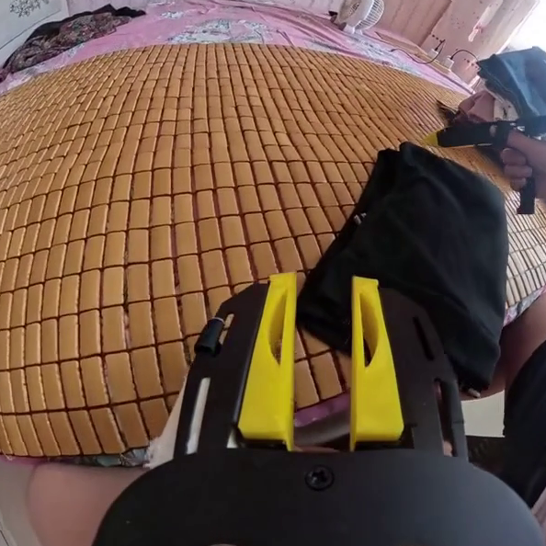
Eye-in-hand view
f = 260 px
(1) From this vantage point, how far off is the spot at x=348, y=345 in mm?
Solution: 206 mm.
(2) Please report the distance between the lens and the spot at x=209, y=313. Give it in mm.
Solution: 209 mm.
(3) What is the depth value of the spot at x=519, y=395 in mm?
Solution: 213 mm.
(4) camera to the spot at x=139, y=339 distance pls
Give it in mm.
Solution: 191 mm.
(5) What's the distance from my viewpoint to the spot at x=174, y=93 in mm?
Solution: 359 mm.
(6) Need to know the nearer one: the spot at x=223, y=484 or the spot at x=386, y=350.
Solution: The spot at x=223, y=484.
